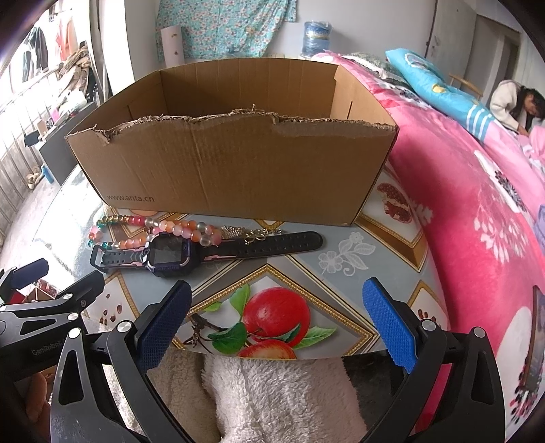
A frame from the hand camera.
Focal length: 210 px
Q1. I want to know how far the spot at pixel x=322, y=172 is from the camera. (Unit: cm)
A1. 14.6 cm.

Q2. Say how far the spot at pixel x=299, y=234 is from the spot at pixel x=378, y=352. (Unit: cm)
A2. 12.9 cm.

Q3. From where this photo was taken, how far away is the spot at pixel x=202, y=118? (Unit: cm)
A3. 11.2 cm.

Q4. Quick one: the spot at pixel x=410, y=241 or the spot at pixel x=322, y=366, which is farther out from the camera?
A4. The spot at pixel x=410, y=241.

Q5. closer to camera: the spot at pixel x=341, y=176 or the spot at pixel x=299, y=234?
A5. The spot at pixel x=341, y=176.

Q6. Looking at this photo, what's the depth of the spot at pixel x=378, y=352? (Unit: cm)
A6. 13.6 cm.

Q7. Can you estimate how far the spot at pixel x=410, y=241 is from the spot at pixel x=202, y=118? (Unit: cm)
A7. 22.0 cm.

